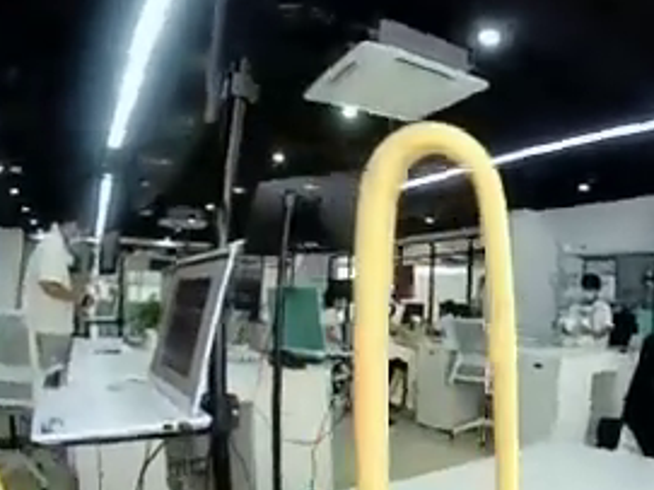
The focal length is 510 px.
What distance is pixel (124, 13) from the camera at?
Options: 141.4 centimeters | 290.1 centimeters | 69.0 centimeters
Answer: 290.1 centimeters
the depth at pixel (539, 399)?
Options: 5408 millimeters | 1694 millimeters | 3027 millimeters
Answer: 3027 millimeters
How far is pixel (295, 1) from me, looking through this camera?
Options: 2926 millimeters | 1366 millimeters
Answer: 2926 millimeters
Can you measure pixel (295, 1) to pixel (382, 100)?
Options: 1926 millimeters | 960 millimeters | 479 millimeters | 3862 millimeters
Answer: 960 millimeters
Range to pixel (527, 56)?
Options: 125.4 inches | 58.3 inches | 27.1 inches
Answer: 125.4 inches
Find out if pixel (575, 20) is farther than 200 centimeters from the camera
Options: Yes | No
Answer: Yes
